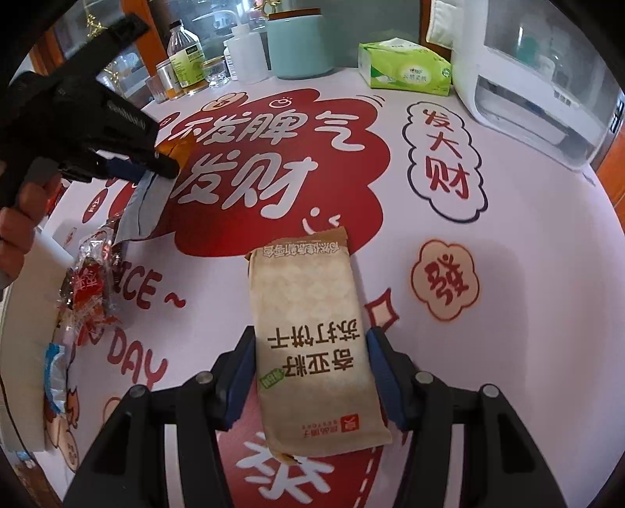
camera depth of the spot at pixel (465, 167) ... 181 mm
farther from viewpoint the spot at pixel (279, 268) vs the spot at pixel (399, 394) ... the spot at pixel (279, 268)
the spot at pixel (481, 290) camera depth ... 129 mm
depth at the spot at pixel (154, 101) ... 445 mm
